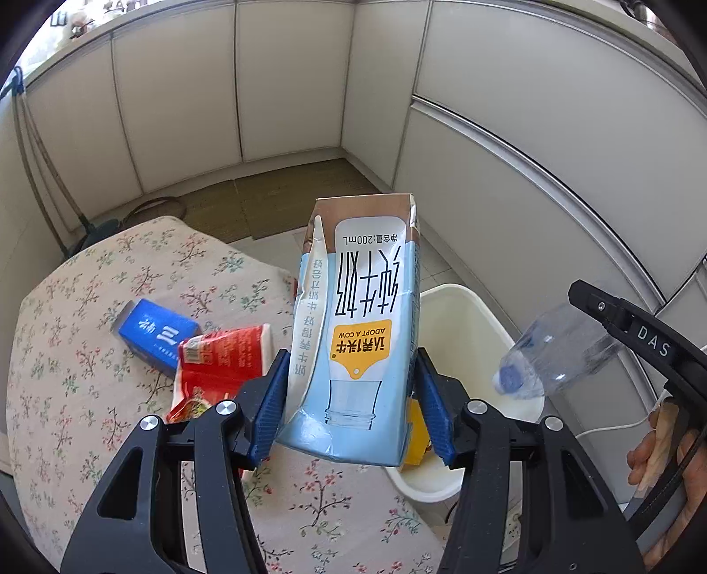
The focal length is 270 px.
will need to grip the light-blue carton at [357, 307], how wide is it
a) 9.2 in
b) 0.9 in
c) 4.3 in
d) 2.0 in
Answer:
d
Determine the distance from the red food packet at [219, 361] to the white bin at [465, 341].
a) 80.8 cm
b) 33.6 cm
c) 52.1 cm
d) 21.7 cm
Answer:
b
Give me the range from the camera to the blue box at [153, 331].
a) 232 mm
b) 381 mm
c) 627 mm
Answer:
a
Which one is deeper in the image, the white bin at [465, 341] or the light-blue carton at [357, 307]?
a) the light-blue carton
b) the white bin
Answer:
b
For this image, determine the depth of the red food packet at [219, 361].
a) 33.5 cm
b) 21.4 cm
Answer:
b
